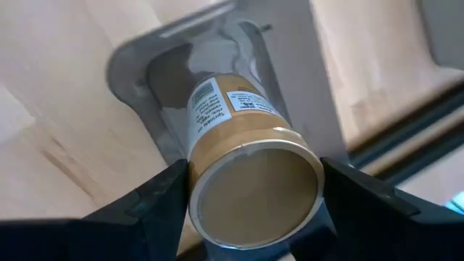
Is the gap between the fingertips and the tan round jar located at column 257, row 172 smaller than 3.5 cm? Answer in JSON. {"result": true}
